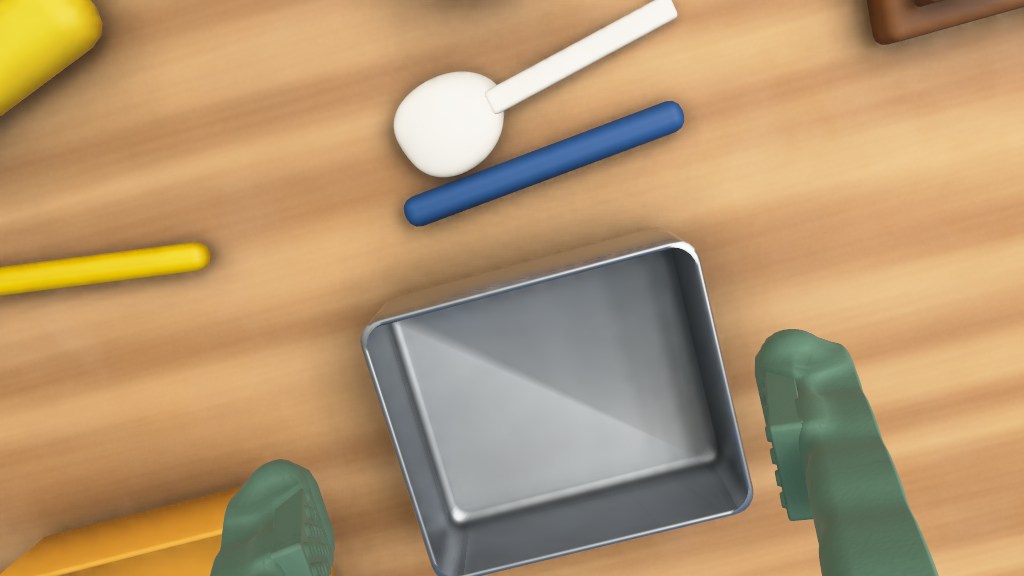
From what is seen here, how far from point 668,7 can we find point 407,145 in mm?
126

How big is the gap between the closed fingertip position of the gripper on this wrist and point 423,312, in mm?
144

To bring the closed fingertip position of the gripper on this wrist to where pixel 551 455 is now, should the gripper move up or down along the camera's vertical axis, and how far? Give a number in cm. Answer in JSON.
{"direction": "down", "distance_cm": 4.5}

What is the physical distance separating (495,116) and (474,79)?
0.018 m

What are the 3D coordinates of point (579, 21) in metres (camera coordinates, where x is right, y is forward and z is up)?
(0.029, 0.331, 0.115)

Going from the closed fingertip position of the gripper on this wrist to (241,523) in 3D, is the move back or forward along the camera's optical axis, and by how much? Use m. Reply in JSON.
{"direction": "back", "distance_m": 0.019}

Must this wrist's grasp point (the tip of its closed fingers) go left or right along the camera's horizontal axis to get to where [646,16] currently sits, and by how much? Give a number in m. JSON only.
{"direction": "right", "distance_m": 0.051}

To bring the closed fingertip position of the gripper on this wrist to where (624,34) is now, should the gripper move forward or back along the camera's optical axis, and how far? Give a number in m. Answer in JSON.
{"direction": "forward", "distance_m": 0.157}

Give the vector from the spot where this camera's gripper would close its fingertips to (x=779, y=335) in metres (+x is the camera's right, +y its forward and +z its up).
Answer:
(0.048, -0.015, 0.025)

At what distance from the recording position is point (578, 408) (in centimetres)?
36.2

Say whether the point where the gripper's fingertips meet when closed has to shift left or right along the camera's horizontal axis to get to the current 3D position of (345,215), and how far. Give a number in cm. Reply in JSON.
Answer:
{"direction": "left", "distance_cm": 8.2}

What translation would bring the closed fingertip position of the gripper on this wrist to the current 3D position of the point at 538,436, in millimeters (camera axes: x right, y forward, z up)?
(7, 195, -36)

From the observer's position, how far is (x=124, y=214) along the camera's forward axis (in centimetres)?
35.0

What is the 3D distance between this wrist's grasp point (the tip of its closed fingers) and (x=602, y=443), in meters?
0.203

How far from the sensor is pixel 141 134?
1.125ft

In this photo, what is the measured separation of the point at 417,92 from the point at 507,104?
0.039 m

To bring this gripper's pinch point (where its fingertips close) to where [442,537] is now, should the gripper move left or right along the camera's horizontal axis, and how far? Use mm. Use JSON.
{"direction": "left", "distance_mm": 37}

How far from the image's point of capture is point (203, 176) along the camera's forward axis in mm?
346

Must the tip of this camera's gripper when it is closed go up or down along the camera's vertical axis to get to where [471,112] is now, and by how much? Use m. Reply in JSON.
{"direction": "up", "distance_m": 0.110}

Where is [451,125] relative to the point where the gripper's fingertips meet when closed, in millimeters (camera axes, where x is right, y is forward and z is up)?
(-32, 157, 104)
